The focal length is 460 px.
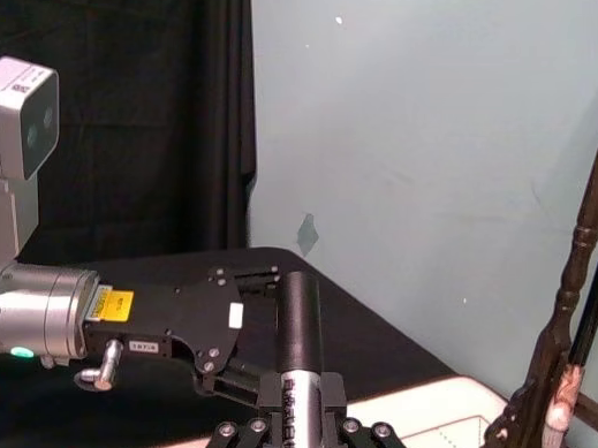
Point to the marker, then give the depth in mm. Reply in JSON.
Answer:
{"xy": [300, 335], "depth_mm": 166}

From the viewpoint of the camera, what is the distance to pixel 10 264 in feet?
0.907

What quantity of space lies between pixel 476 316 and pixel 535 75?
0.773 feet

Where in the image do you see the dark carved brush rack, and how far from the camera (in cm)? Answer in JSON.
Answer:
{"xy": [593, 232], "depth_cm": 26.5}

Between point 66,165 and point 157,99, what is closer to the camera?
point 66,165

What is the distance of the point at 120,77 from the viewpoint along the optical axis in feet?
2.716

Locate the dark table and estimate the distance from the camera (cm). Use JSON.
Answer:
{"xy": [380, 338], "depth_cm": 54.2}

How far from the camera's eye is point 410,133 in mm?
547

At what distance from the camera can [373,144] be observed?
609 millimetres

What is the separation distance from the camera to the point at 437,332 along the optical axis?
0.523 m

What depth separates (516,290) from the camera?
0.431 meters

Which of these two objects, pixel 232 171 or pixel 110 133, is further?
pixel 232 171

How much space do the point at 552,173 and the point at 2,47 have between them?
0.796 m

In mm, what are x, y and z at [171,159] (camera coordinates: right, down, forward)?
(-261, -131, 922)

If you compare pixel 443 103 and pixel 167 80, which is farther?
pixel 167 80

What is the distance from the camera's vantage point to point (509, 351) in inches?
17.27

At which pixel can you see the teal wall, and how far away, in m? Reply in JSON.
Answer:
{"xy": [432, 139], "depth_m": 0.517}

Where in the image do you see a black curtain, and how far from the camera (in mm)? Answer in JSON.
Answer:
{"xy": [145, 105], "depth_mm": 866}

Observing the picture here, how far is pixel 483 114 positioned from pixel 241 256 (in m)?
0.462

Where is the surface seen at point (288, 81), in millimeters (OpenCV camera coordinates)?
(-19, -249, 803)

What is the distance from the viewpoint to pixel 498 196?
0.447 metres

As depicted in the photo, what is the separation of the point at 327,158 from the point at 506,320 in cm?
36.5
